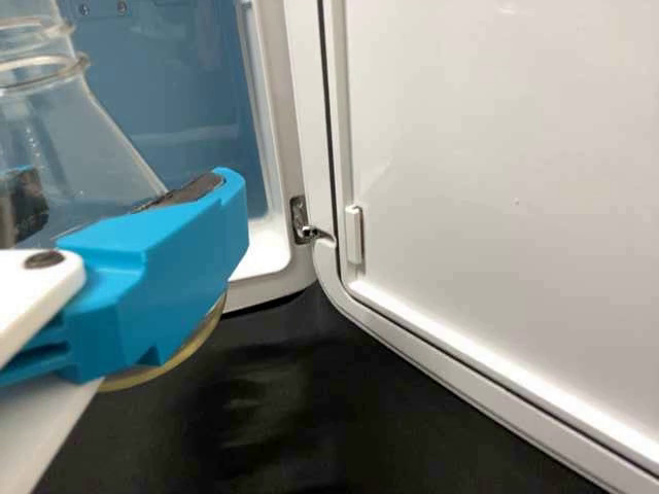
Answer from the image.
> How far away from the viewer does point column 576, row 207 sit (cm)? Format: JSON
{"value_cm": 15.2}
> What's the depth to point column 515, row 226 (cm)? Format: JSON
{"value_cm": 17.2}
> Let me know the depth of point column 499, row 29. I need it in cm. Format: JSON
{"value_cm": 15.0}
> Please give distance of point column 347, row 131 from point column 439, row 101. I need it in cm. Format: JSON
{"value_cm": 5.7}
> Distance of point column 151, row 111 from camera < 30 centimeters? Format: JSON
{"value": false}
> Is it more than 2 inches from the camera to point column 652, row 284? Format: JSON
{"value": true}
